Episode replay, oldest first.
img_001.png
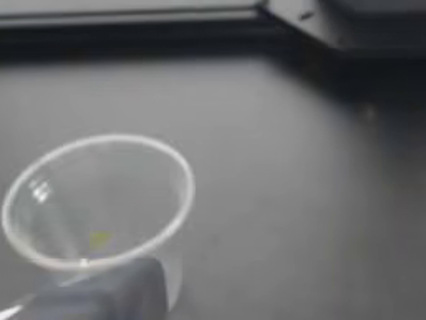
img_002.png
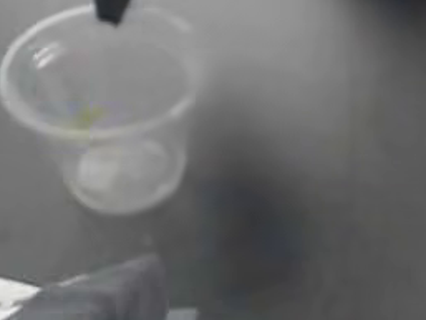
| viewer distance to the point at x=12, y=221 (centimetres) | 52.9 |
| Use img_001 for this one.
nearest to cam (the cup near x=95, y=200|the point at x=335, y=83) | cup near x=95, y=200 |
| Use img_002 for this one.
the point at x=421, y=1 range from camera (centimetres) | 58.8 |
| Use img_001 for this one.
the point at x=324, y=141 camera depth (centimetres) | 62.6 |
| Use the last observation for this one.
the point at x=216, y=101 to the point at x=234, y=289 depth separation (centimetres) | 8.2 |
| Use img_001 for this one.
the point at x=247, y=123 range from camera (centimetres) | 64.8 |
